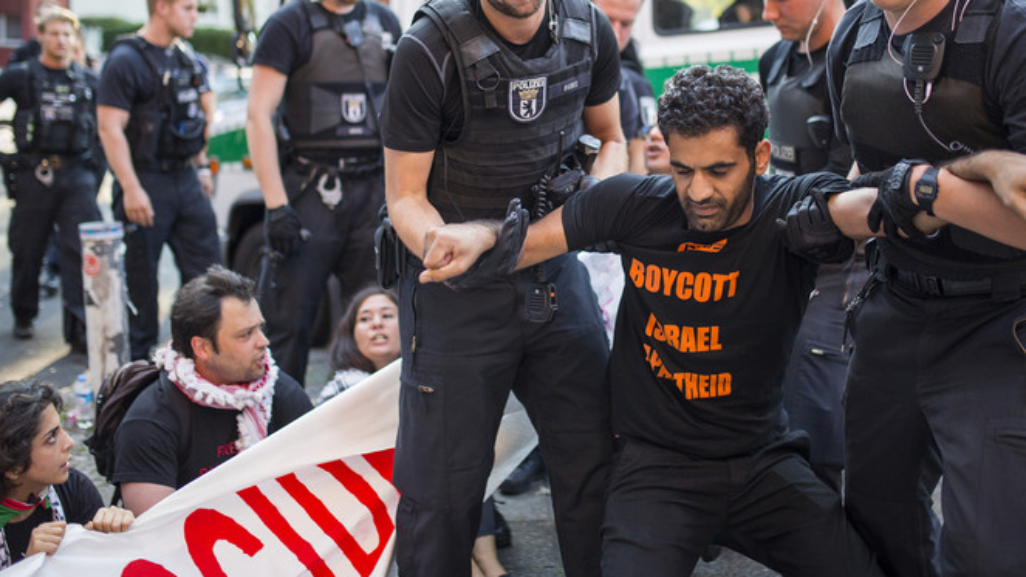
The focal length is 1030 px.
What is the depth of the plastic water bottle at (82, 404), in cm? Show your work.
Edge pixels: (83, 372), (83, 429)
True span ≈ 26.8 cm
Span in pixels = 429 - 372 = 57 px
Distance from the camera = focal length · true span / span in pixels = 1030 · 26.8 / 57 = 484.3 cm
